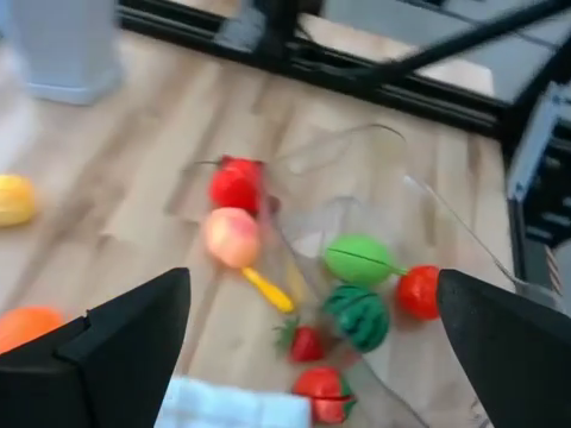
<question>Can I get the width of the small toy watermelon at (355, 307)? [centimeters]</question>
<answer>5.8 centimetres or so.</answer>
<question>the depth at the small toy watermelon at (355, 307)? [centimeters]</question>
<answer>The small toy watermelon at (355, 307) sits about 33.6 centimetres away.</answer>
